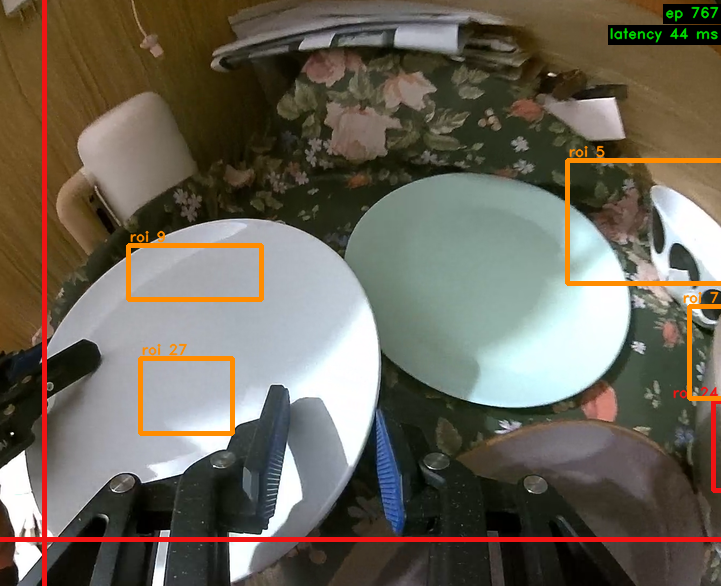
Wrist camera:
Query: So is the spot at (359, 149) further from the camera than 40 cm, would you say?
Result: No
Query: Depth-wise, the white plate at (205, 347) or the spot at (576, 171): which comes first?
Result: The white plate at (205, 347)
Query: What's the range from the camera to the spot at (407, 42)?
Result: 16.3 cm
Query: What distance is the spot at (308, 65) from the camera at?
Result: 21.3 cm
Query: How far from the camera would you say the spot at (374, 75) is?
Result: 20.3 cm
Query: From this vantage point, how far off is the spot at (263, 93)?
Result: 30.9 cm
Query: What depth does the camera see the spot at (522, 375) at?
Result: 15.2 cm
